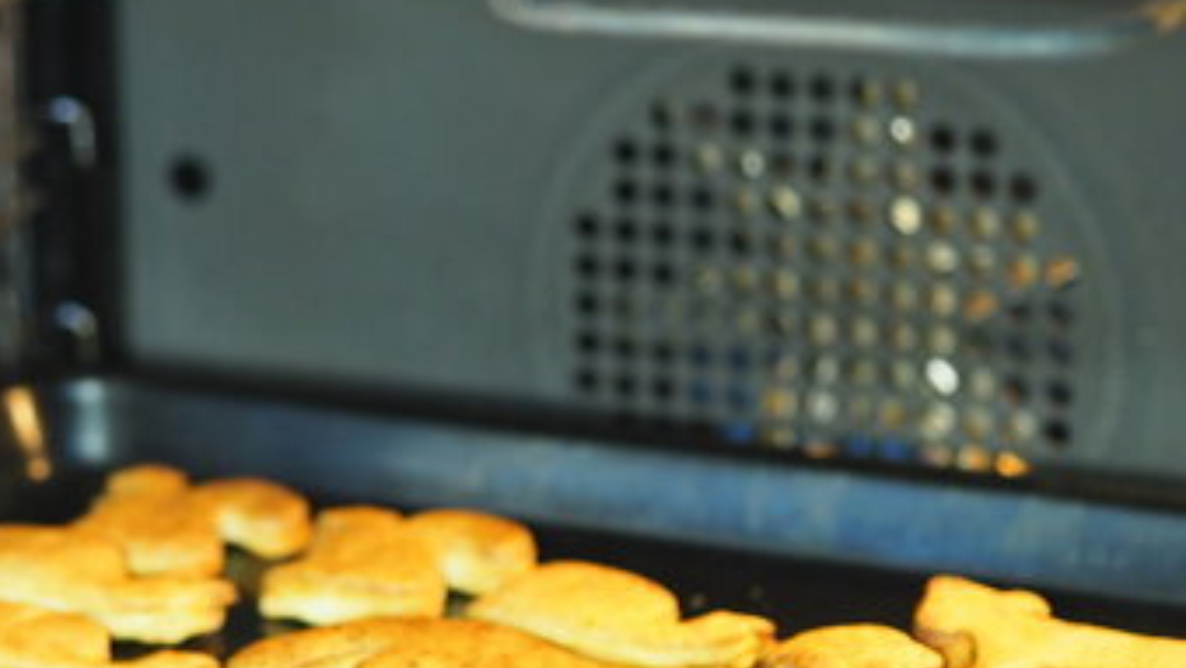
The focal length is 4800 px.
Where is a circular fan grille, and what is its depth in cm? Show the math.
Pixel: (830, 267)
Endpoints: (572, 211), (1082, 330)
Apparent size = √((1082 - 572)² + (330 - 211)²) = 524 px
Physical size ≈ 13.1 cm
Depth = focal length × physical size / apparent size = 4800 × 13.1 / 524 = 120.0 cm
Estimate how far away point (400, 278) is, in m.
1.247
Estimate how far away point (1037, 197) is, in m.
1.165
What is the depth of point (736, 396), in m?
1.222
